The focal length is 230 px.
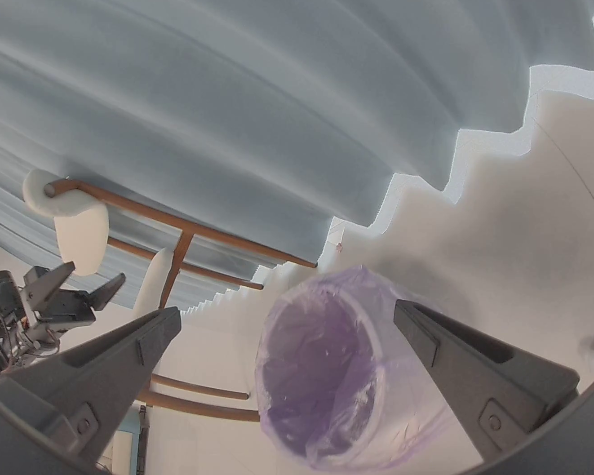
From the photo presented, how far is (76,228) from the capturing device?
52.4cm

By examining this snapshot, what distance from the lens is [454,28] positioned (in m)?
0.179

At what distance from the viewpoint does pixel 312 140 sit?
415 millimetres

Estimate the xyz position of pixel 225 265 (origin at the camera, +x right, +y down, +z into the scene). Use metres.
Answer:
(-0.274, 0.111, 0.881)

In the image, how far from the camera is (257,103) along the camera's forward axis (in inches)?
13.92

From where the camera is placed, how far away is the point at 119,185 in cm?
42.7

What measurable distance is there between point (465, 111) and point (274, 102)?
1.178 ft

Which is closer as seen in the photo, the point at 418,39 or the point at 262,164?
the point at 418,39

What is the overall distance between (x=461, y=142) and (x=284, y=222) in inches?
17.86

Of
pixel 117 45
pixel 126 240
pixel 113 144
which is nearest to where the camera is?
pixel 117 45

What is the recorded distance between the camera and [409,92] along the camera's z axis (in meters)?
0.287

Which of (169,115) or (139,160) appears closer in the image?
(169,115)

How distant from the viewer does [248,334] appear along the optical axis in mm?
942

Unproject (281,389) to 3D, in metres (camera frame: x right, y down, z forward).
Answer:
(-0.020, 0.215, 0.306)

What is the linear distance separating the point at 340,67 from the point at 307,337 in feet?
1.245

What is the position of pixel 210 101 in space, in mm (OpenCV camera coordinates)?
(-143, -218, 324)

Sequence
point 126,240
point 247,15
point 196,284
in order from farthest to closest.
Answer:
point 196,284 > point 126,240 > point 247,15

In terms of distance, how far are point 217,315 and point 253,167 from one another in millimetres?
1130

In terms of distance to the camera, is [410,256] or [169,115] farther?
[410,256]

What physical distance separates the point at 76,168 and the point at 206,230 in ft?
1.097

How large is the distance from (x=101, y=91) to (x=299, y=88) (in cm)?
35.1

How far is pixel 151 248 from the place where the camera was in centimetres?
73.5

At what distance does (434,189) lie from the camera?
434 mm
